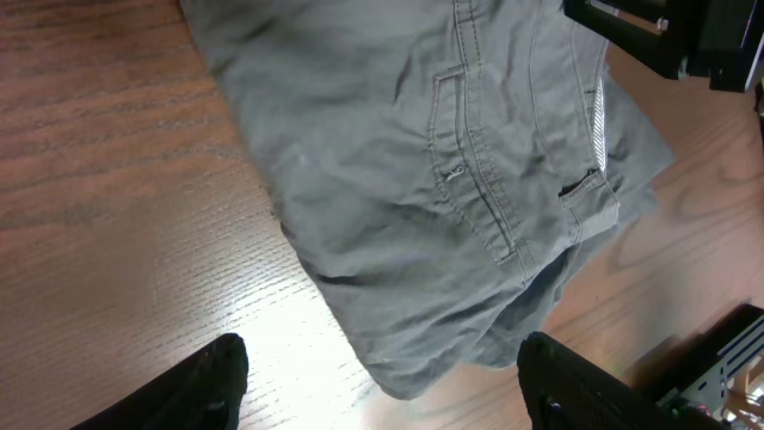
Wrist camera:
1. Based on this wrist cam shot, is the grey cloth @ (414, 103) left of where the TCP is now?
No
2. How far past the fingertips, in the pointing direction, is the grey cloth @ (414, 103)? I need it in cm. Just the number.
19.1
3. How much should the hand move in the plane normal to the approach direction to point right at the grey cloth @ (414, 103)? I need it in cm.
right by 2.0 / up by 2.7
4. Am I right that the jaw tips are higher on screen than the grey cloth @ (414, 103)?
No
